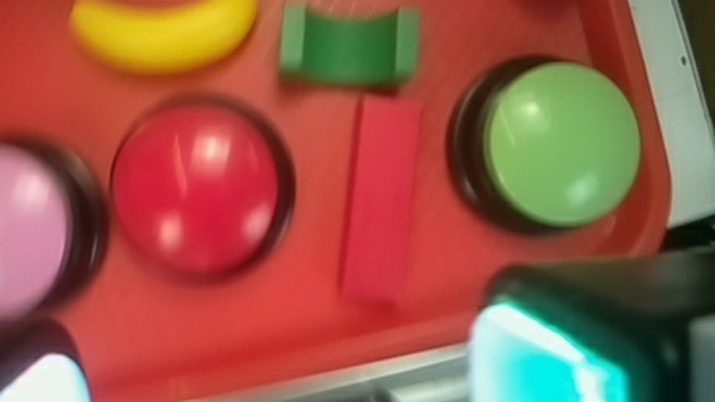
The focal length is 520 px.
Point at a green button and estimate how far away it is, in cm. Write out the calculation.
Pixel: (560, 136)
Edges: (506, 88), (619, 201)
Size in the image = √((619 - 506)² + (201 - 88)²) = 160 px
Physical size ≈ 7.1 cm
Distance from the camera = focal length × physical size / size in the image = 520 × 7.1 / 160 = 23.1 cm
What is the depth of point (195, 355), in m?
0.255
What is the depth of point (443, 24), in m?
0.259
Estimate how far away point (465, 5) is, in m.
0.259
